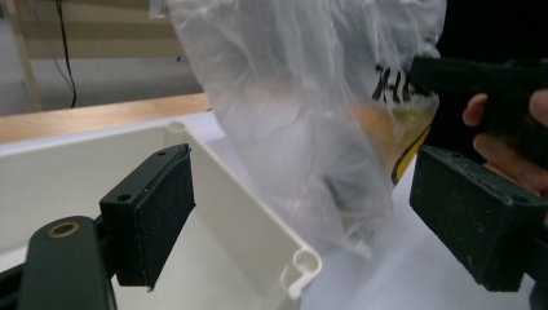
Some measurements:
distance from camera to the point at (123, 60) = 217.7 centimetres.
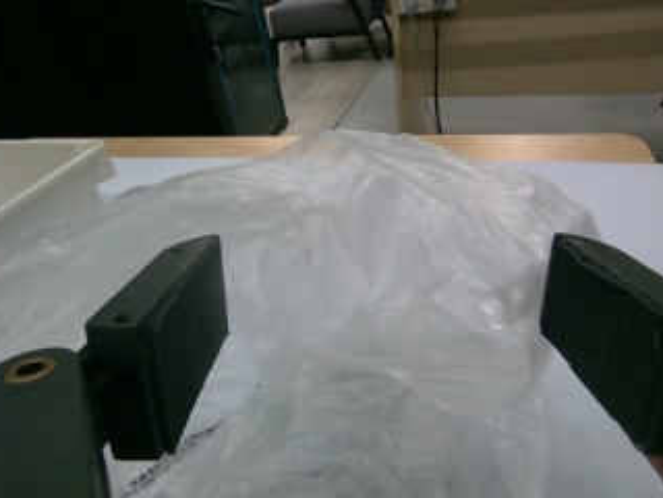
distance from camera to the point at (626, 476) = 16.6 centimetres.
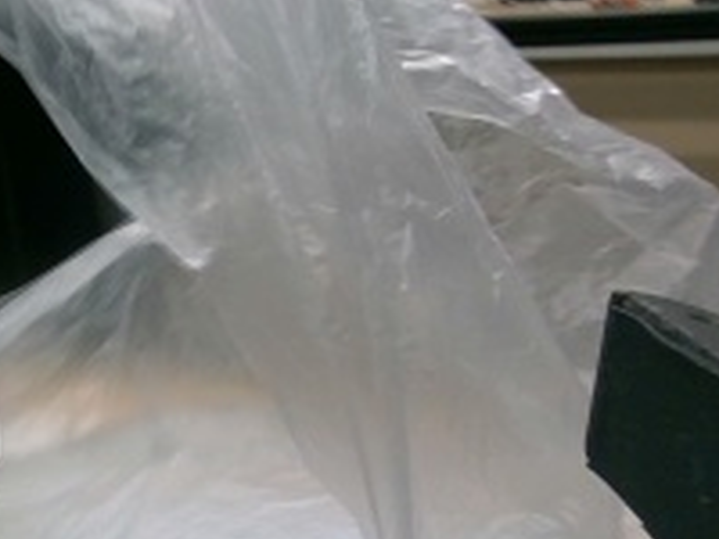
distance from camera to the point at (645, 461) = 10.1 centimetres.
